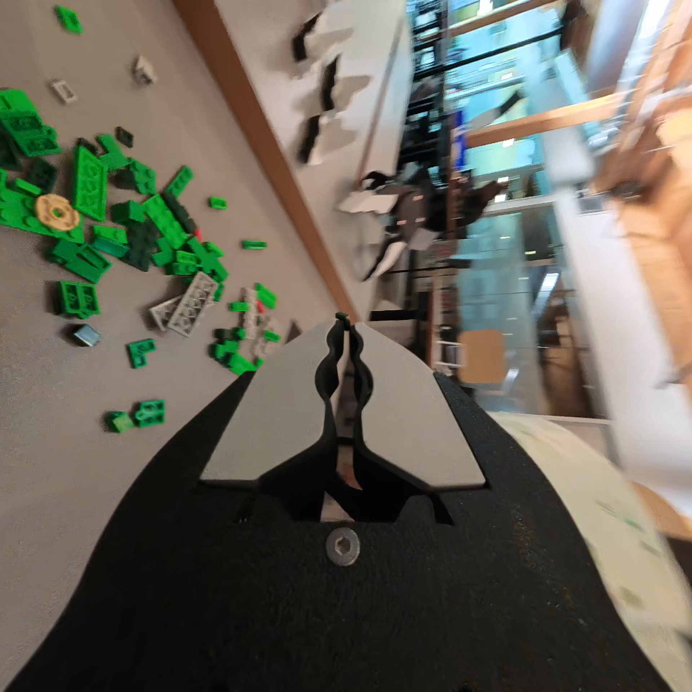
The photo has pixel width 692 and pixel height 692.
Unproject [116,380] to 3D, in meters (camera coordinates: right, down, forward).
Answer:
(-0.137, 0.021, 0.173)

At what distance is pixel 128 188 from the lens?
0.173 meters

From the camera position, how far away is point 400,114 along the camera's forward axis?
88.3 cm

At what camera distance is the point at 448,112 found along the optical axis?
309.4 centimetres

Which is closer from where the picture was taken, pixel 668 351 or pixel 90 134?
pixel 90 134

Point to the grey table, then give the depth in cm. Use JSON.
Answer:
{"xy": [56, 412], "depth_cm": 14.7}

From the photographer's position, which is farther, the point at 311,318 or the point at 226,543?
the point at 311,318

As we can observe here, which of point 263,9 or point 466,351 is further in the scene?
point 466,351

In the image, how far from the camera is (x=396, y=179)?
1.578 ft

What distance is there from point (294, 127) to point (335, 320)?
0.287 metres

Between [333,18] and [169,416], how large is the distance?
0.553 meters

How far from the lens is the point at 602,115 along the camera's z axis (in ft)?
12.285

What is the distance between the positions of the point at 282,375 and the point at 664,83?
5845mm

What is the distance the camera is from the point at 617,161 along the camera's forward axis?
4.066 m

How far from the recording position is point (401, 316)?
7.529 feet

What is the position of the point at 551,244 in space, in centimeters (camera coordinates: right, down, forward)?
(318.6, -156.9, 450.6)

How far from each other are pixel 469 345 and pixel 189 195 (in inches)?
69.77

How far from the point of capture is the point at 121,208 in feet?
0.546
